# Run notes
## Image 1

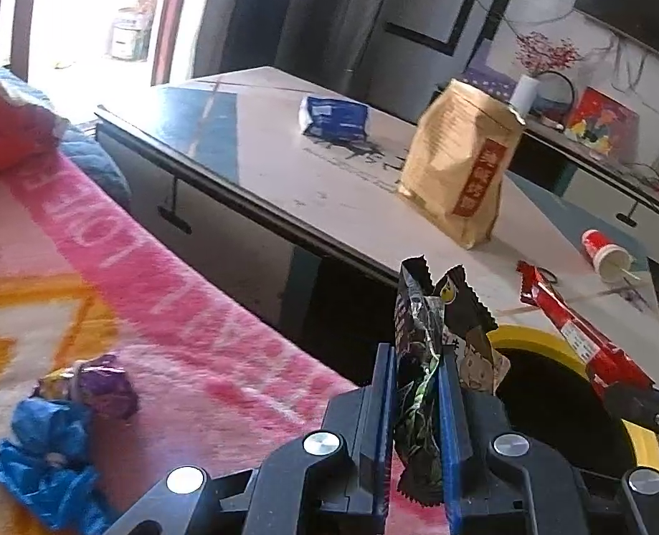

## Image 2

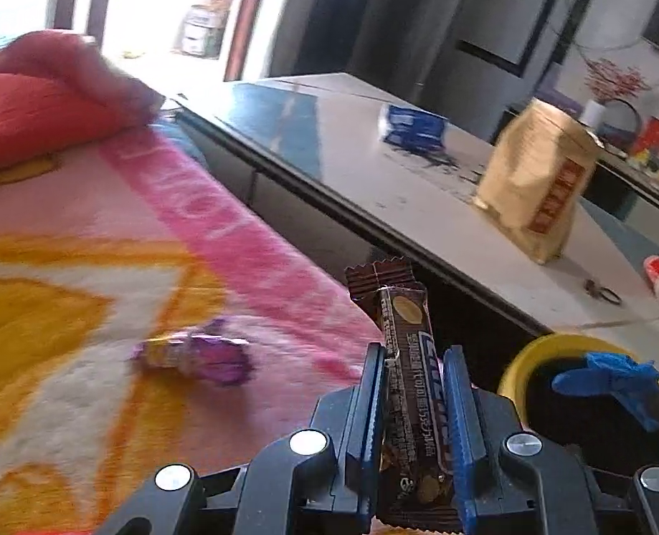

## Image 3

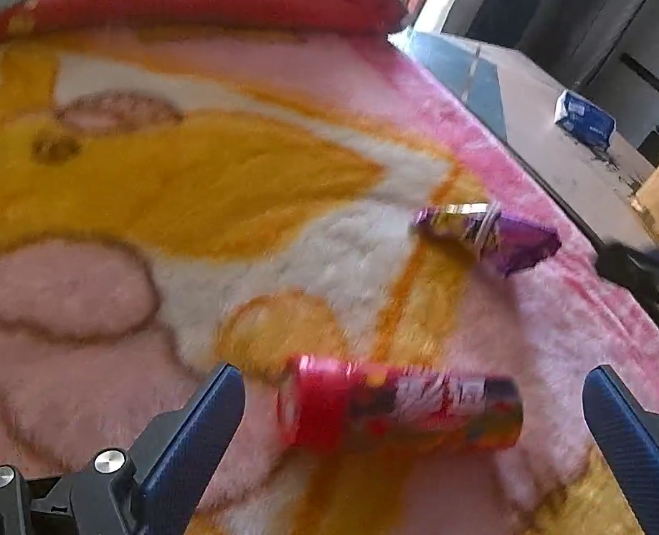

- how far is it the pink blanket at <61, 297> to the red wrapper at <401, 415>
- ~14.4 cm
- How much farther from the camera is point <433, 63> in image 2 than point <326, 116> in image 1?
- 103.9 cm
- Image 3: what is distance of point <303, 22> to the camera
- ~39.7 cm
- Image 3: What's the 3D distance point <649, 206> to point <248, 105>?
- ~77.5 cm
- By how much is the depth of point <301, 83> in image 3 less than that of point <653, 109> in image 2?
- 128.0 cm
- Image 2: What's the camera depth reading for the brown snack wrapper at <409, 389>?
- ~10.8 cm
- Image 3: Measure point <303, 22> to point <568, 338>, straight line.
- ~37.6 cm
